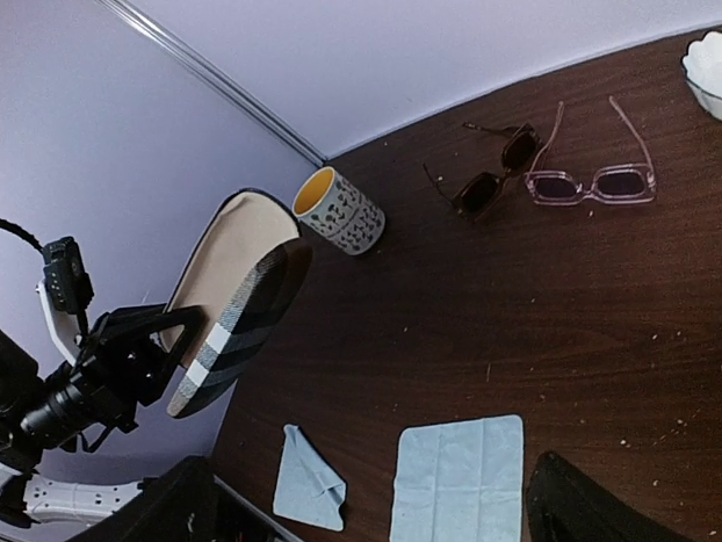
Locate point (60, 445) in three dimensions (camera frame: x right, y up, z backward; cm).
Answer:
(-26.2, -15.2, -25.1)

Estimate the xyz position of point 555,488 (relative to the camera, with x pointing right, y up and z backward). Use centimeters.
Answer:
(4.6, -5.1, -7.6)

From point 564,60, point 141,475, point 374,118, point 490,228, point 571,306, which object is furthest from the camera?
point 374,118

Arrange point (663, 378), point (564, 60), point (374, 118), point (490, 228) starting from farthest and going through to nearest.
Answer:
point (374, 118) → point (564, 60) → point (490, 228) → point (663, 378)

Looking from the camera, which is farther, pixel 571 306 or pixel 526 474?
pixel 571 306

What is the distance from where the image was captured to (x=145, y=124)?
66.5cm

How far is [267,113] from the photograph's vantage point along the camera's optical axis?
841 mm

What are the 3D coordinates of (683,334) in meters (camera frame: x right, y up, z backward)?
(0.262, -0.052, -0.243)

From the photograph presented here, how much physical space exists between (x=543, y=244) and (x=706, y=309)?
0.186 meters

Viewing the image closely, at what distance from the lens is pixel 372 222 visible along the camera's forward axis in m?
0.577

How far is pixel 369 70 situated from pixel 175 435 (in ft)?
2.498

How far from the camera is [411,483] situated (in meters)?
0.354

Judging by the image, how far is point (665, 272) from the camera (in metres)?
0.276

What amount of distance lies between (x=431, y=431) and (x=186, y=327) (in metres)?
0.254

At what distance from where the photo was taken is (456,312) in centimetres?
42.7

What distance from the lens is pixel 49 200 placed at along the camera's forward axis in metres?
0.528

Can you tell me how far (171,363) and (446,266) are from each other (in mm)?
330

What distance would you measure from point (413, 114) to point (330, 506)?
671 mm

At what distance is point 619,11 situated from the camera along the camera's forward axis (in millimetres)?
390

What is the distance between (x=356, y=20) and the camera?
57.2 centimetres

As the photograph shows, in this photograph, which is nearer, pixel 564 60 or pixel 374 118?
pixel 564 60

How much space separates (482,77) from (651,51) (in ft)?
0.948

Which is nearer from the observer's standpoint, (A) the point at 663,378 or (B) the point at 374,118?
(A) the point at 663,378
